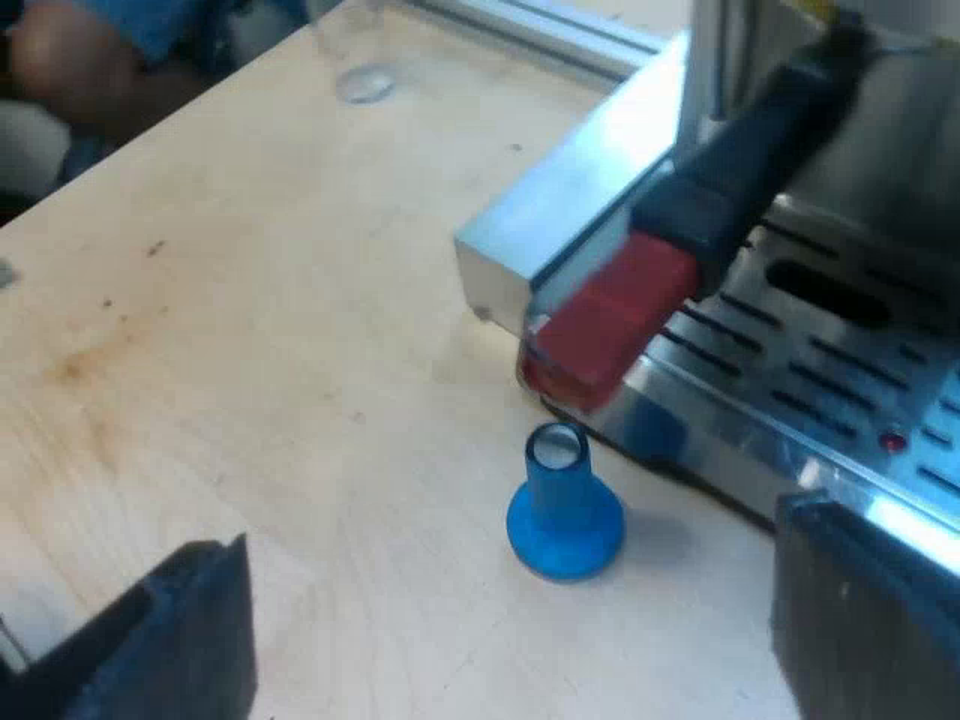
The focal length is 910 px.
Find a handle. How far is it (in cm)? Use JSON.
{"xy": [750, 150], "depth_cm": 24.5}
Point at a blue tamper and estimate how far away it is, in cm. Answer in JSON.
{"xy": [563, 518], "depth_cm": 37.1}
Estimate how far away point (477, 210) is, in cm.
53.5
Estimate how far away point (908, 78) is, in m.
0.35
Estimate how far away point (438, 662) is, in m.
0.38
